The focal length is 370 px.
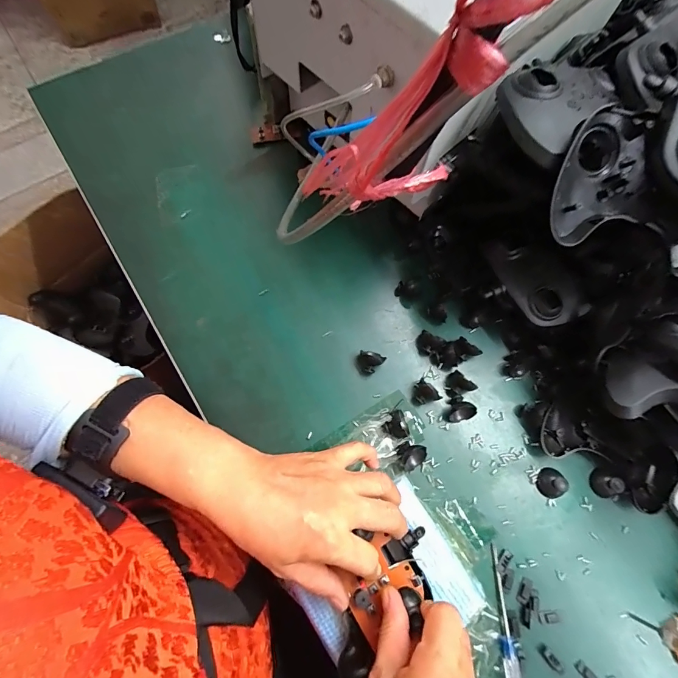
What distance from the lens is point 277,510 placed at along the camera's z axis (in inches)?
9.71

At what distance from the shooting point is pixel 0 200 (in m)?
1.11

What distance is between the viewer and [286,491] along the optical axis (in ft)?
0.84

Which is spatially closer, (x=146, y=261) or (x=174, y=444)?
(x=174, y=444)

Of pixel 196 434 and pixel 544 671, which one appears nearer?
pixel 196 434

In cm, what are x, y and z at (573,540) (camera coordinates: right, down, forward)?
(21.2, 18.3, 33.6)

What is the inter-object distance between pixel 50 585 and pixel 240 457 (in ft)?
0.40

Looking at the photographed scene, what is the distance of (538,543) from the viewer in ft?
1.10

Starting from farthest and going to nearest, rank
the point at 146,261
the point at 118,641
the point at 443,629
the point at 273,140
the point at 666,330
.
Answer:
the point at 273,140
the point at 146,261
the point at 666,330
the point at 443,629
the point at 118,641

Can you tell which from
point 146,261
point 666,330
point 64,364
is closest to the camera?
point 64,364

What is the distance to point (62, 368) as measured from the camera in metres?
0.26

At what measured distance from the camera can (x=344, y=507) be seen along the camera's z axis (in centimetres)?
25.5

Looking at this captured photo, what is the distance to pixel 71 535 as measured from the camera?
189 mm

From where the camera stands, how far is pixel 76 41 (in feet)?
4.08

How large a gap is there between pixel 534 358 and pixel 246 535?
1.002 ft

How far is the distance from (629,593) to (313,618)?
0.28 metres

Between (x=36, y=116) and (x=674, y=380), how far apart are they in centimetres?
177.2

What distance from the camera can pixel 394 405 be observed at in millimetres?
367

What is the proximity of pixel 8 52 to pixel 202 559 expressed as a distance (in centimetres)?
185.0

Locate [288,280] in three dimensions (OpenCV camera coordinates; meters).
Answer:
(-0.058, -0.067, 0.419)

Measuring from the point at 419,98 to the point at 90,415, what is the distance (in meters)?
0.27

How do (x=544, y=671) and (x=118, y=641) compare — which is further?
(x=544, y=671)

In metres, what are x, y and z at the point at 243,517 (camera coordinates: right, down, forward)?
(-0.065, 0.120, 0.248)
